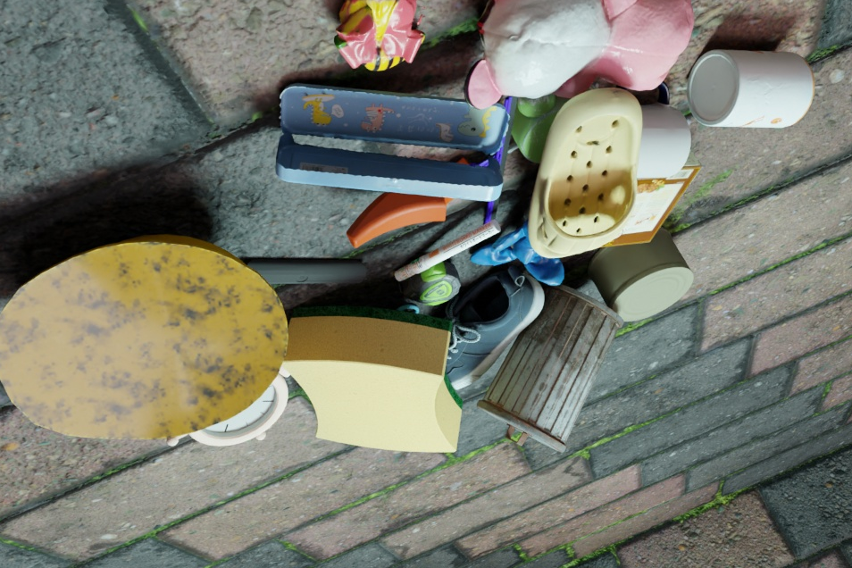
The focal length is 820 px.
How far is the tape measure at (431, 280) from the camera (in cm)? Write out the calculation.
Edge pixels: (405, 298), (458, 273)
True size across the view: about 7.2 cm
Size in pixels = sqrt((458 - 405)^2 + (298 - 273)^2) = 59 px
Distance from the camera = focal length * true size / size in pixels = 820 * 7.2 / 59 = 100.1 cm
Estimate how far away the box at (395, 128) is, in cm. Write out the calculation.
Edge pixels: (282, 131), (504, 155)
True size across the view: about 20.1 cm
Size in pixels = sqrt((504 - 282)^2 + (155 - 131)^2) = 223 px
Distance from the camera = focal length * true size / size in pixels = 820 * 20.1 / 223 = 73.9 cm
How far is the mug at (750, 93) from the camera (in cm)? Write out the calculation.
Edge pixels: (687, 87), (814, 90)
True size across the view: about 13.7 cm
Size in pixels = sqrt((814 - 687)^2 + (90 - 87)^2) = 127 px
Distance from the camera = focal length * true size / size in pixels = 820 * 13.7 / 127 = 88.5 cm
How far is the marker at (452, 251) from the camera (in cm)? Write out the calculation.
Edge pixels: (395, 278), (499, 224)
True size across the view: about 13.9 cm
Size in pixels = sqrt((499 - 395)^2 + (278 - 224)^2) = 117 px
Distance from the camera = focal length * true size / size in pixels = 820 * 13.9 / 117 = 97.4 cm
